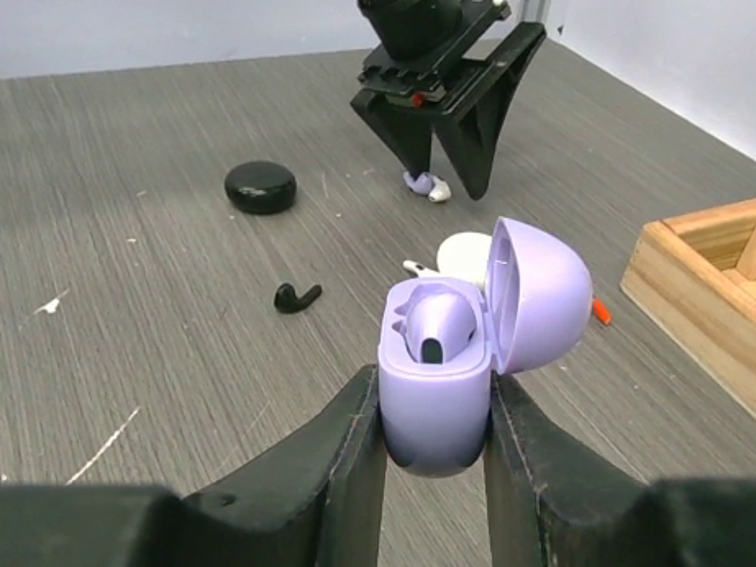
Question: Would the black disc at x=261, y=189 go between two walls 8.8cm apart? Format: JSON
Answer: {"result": true}

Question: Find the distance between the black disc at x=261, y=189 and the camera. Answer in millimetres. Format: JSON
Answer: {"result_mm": 437}

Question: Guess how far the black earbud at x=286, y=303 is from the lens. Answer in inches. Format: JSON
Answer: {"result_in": 14.7}

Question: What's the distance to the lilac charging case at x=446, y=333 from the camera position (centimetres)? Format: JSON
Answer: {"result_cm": 11.3}

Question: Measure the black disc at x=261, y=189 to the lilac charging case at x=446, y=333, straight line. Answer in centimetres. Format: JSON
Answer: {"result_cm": 35.7}

